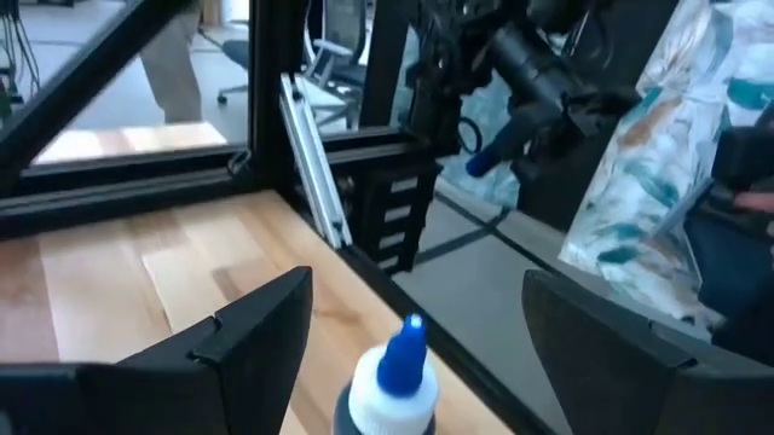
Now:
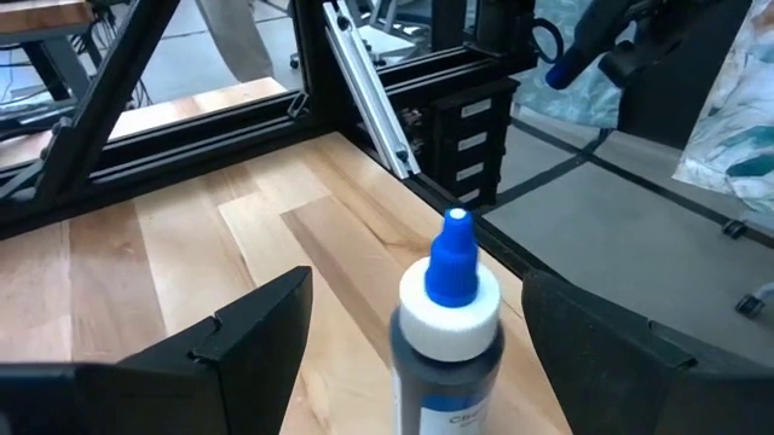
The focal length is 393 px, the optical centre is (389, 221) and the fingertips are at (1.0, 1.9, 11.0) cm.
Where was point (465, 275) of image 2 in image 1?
[414, 373]
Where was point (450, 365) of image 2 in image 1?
out of view
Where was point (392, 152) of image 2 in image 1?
[328, 221]
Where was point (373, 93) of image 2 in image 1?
[316, 163]
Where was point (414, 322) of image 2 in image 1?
[363, 408]
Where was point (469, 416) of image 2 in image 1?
out of view
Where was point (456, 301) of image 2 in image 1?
[402, 394]
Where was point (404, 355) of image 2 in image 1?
[349, 433]
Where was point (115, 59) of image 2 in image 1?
[59, 91]
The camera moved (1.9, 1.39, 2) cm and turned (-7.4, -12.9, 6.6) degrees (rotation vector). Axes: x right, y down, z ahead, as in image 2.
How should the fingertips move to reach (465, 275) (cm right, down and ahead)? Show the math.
In image 1: (414, 373)
Lens distortion: small
Corrected for the turn = (414, 373) rotated by (7.4, 12.9, -6.6) degrees = (518, 313)
Parallax in x = 518 - 465 = 53 px
Pixels from centre = 518 - 389 = 129 px
Depth = (focal length * move right - pixels from centre * move ahead) / parallax = (393 * 1.9 - 129 * 2) / 53 = (746.7 - 258) / 53 = 488.7 / 53 = 9.2 cm
Right of the camera = (x - centre x) * depth / focal length = (465 - 389) * 9.2 / 393 = 1.8 cm
Down from the camera = (y - centre y) * depth / focal length = (275 - 221) * 9.2 / 393 = 1.3 cm
From the fingertips = (right, down, depth) - fingertips = (1.8, 1.3, 9.2) - (1.0, 1.9, 11.0) = (0.8, -0.6, -1.8) cm
If I closed now, would that point be between the fingertips? maybe
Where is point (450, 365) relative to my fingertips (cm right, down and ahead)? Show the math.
In image 1: out of view, so can't triangulate
Depth by eye ≈ 10.6 cm
Right of the camera = (x - centre x) * depth / focal length = (450 - 389) * 10.6 / 393 = 1.6 cm
Down from the camera = (y - centre y) * depth / focal length = (365 - 221) * 10.6 / 393 = 3.9 cm
From the fingertips = (right, down, depth) - fingertips = (1.6, 3.9, 10.6) - (1.0, 1.9, 11.0) = (0.6, 2.0, -0.4) cm
If I closed now, would that point be between the fingertips? maybe
